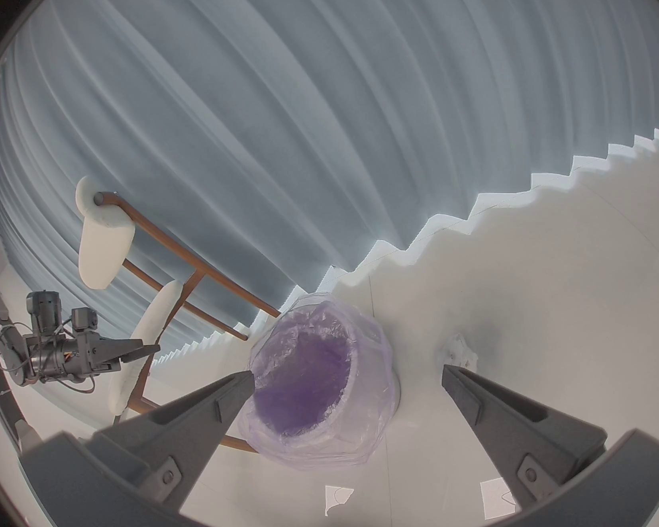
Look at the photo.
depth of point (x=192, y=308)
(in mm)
738 millimeters from the camera.
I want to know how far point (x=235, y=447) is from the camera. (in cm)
36.4 centimeters, roughly.
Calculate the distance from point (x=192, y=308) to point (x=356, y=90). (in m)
Straight line: 0.904 meters.
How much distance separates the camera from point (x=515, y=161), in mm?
409 millimeters or so.
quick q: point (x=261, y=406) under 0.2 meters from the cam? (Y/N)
N.
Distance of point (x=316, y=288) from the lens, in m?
0.780 meters, roughly.
